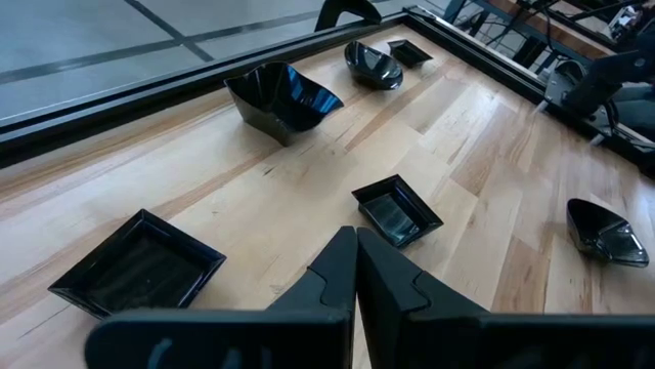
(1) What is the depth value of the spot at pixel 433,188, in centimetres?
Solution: 34 cm
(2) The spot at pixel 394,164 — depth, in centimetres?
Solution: 35 cm
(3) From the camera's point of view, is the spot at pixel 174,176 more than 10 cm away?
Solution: yes
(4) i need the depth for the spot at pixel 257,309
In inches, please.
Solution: 8 in
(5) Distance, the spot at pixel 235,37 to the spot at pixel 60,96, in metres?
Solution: 1.11 m
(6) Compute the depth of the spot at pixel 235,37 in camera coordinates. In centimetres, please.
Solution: 215 cm
